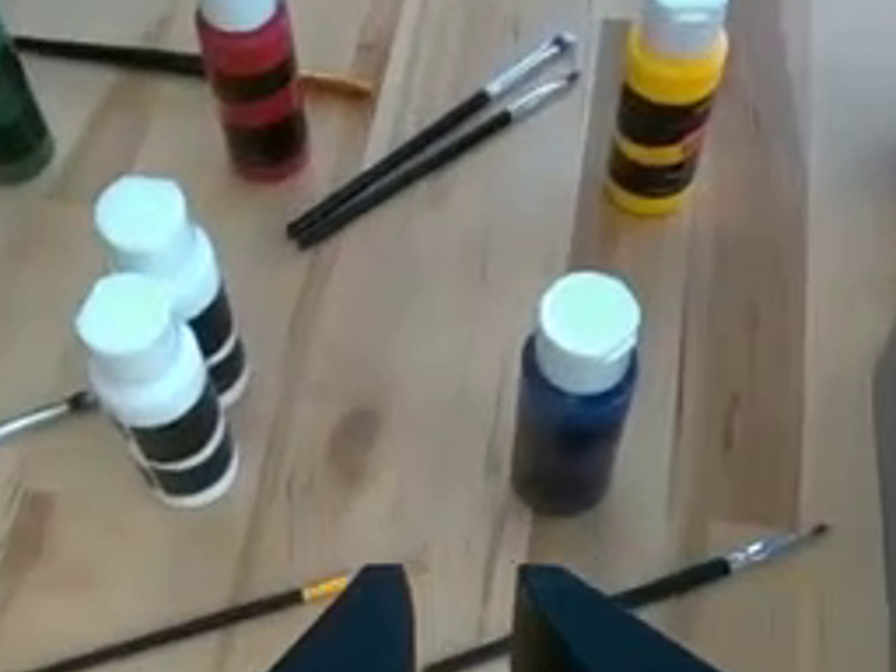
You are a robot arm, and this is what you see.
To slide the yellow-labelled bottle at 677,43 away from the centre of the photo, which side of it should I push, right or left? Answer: Left
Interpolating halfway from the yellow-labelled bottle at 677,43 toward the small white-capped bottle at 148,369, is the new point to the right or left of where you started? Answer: Left
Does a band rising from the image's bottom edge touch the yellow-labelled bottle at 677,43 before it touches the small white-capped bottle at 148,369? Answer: No
